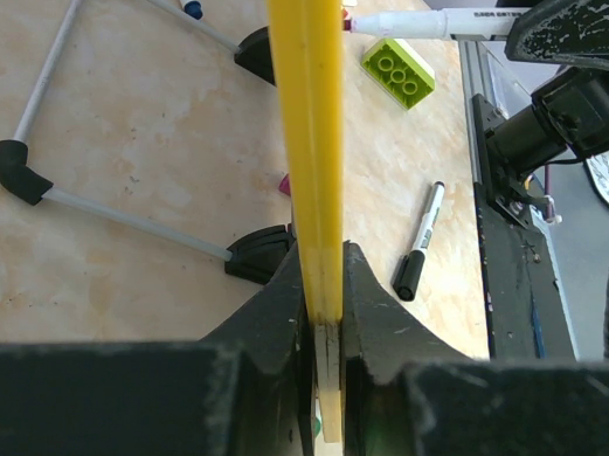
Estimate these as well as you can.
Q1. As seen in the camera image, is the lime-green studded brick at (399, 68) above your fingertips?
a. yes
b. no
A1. a

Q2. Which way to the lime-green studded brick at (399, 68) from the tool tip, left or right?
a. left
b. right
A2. b

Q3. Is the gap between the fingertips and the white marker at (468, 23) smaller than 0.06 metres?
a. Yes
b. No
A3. b

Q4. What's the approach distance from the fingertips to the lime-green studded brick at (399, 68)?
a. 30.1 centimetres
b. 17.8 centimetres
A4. a

